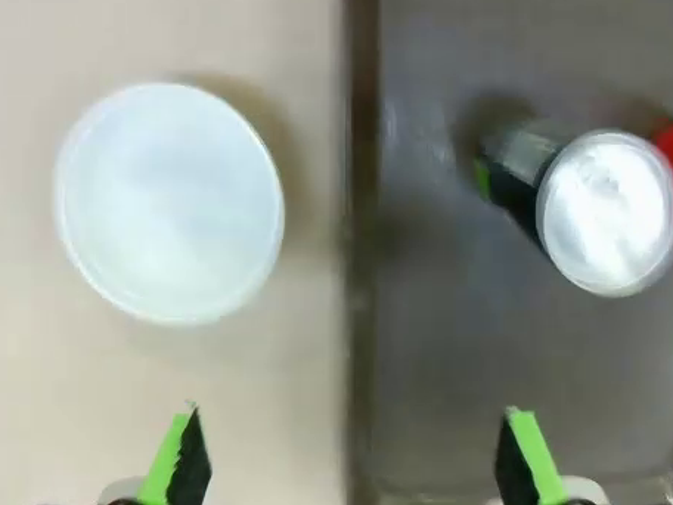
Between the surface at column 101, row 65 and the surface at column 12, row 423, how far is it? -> Roughly 27.5 cm
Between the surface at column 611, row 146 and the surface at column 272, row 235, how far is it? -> Roughly 15.5 cm
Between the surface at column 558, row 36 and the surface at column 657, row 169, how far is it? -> Roughly 12.8 cm
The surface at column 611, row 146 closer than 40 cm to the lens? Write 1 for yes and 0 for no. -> 1
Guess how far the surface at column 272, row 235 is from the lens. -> Roughly 25.1 cm
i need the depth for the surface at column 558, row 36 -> Roughly 25.2 cm
